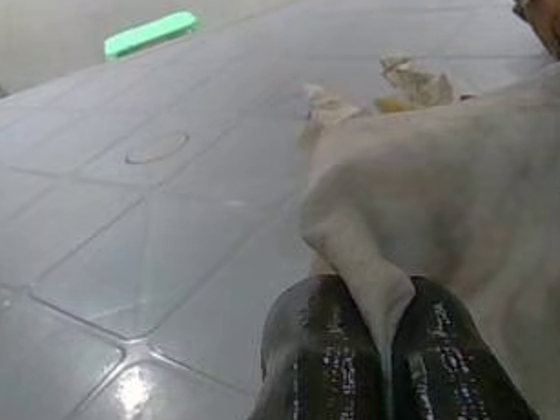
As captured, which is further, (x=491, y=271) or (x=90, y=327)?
(x=90, y=327)

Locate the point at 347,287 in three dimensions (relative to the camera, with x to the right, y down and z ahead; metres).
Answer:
(0.008, 0.010, 0.093)

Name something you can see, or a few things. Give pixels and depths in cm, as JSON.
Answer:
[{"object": "limp grey tissue", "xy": [509, 207], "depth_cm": 11.9}]

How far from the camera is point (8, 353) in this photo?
1.117 feet

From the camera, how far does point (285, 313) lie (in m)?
0.087

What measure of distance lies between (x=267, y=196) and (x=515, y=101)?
28.0cm

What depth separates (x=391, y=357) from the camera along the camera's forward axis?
0.076 metres

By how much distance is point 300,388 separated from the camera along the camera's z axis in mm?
68

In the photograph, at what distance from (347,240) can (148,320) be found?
0.237 meters

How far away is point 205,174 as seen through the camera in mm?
462

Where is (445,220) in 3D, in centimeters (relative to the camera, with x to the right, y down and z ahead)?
(2.6, 0.2, 11.5)

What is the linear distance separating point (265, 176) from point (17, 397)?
185mm

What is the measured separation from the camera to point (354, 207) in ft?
0.359

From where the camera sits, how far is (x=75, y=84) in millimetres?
825

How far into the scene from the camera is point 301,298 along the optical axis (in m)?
0.089

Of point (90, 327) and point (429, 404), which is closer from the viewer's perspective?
point (429, 404)

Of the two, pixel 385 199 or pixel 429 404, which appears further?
pixel 385 199
